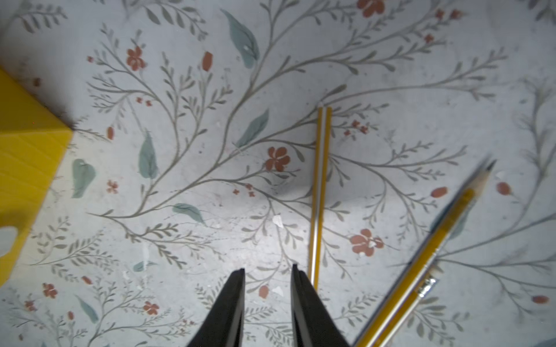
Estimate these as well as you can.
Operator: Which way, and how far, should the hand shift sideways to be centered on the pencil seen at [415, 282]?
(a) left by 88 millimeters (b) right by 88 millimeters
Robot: b
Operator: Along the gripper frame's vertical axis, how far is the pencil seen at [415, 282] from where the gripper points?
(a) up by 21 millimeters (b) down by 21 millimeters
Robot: b
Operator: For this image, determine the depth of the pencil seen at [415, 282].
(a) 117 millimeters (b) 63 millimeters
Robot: a
